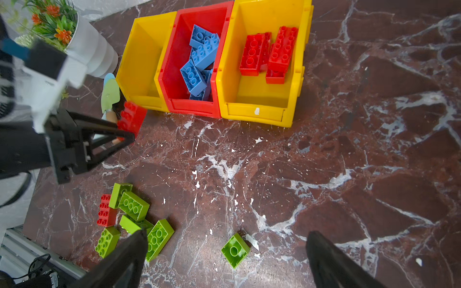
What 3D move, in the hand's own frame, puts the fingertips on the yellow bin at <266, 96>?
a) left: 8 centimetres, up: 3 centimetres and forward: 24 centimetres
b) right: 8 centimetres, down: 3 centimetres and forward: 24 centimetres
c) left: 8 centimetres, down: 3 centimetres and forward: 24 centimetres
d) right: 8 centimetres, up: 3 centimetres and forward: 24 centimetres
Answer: d
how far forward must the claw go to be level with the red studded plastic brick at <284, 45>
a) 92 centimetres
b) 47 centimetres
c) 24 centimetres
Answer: c
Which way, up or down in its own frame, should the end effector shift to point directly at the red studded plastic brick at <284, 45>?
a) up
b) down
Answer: a
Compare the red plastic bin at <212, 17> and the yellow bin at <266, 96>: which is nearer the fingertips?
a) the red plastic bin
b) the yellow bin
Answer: b
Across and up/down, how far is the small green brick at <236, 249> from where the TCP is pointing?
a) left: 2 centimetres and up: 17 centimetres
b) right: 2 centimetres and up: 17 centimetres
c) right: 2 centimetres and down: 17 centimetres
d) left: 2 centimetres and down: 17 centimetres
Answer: c
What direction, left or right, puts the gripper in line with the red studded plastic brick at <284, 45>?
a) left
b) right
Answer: b
